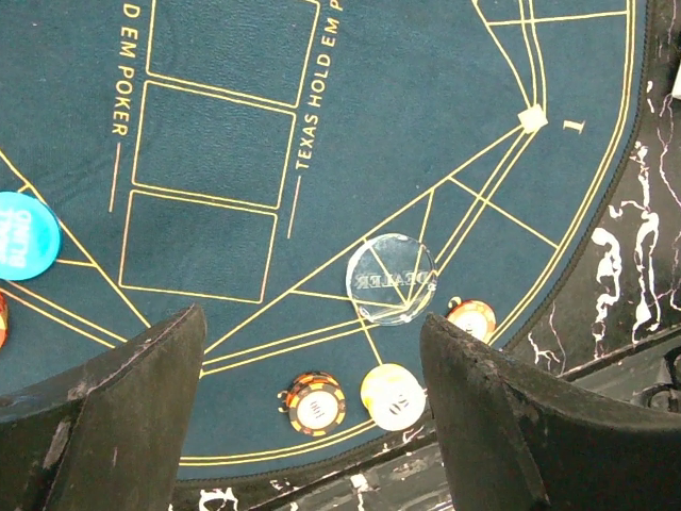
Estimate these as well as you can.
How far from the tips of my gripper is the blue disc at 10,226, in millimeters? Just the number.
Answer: 201
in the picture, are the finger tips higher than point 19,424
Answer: yes
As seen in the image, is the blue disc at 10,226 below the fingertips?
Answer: no
